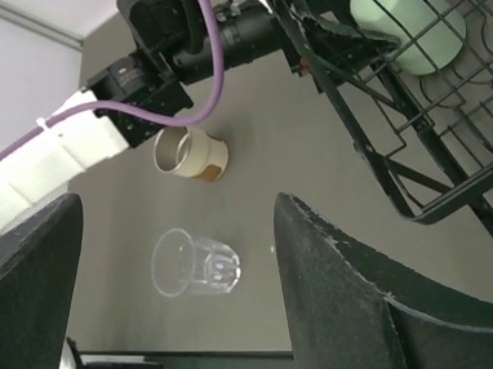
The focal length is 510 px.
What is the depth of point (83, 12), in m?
1.187
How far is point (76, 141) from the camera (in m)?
0.484
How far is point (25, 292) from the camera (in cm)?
9.5
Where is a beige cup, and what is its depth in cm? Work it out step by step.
Location: (173, 142)
Endpoints: (155, 146), (228, 158)
Span in the image = √((228 − 155)² + (158 − 146)²) = 74 px
Physical span ≈ 10.7 cm
Depth = focal length × physical span ÷ span in the image = 510 × 10.7 ÷ 74 = 73.7 cm
